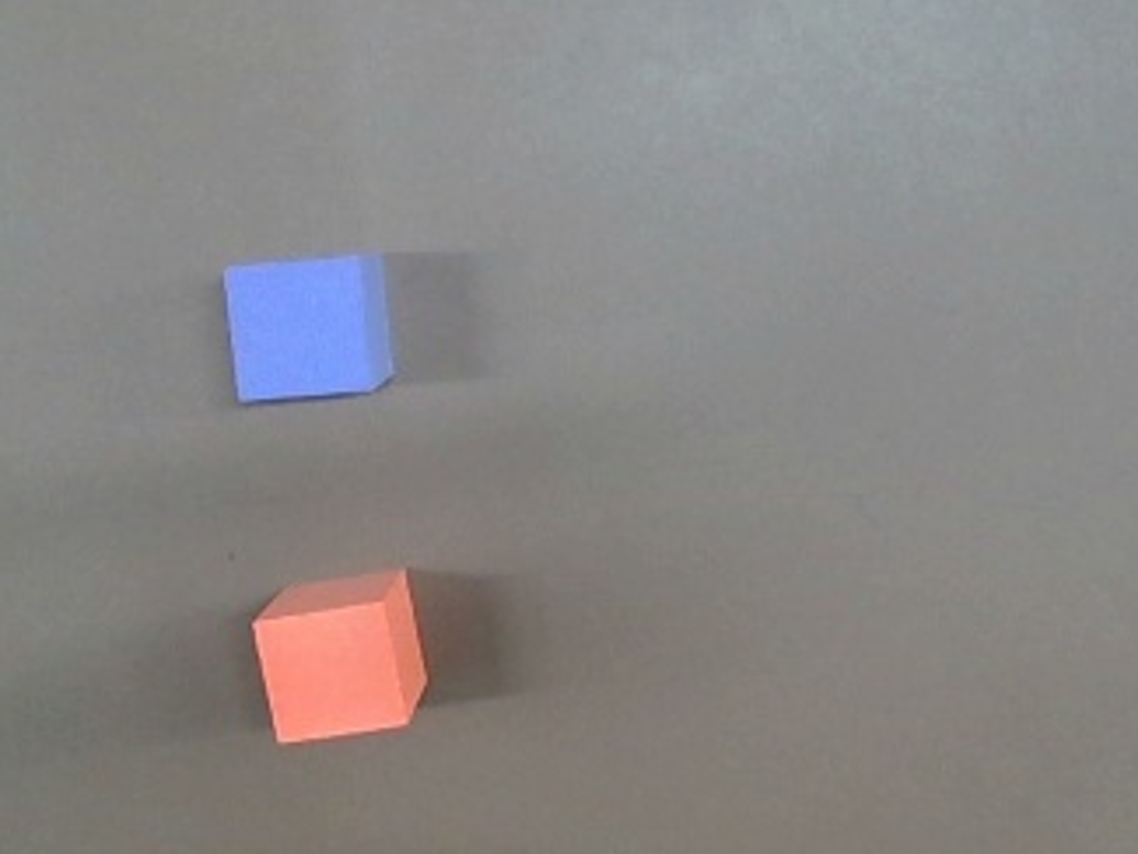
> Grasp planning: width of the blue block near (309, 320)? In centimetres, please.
6.7
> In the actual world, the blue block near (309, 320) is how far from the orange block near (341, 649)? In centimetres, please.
15.1
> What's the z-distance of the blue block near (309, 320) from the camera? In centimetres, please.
59.6
